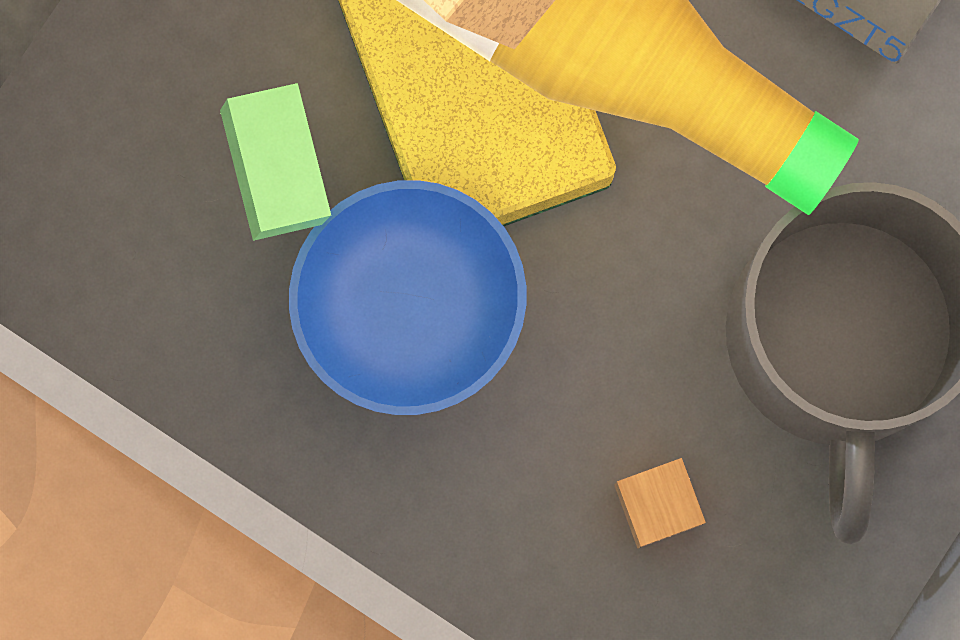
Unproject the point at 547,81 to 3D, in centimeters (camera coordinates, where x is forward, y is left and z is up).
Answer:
(104.6, -2.2, 7.8)

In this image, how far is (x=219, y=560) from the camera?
45.36 inches

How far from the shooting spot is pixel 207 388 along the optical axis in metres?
1.153

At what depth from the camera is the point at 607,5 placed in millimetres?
1030

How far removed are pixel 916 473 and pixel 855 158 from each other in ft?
0.380

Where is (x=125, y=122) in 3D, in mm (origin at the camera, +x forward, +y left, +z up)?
(1162, 128, 72)

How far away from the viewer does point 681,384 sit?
3.783 ft

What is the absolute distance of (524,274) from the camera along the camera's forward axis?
1.157 meters

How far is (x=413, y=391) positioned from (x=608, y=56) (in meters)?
0.147

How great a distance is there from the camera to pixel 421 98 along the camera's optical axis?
112.8 cm

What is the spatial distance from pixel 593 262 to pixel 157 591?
0.196 m

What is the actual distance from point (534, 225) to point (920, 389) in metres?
0.151

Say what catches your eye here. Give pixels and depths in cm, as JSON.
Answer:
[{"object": "block", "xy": [659, 503], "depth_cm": 112.4}, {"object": "mug", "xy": [851, 329], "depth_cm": 115.1}]

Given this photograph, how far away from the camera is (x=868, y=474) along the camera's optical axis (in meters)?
1.075

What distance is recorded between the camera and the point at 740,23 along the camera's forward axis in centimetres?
116.6
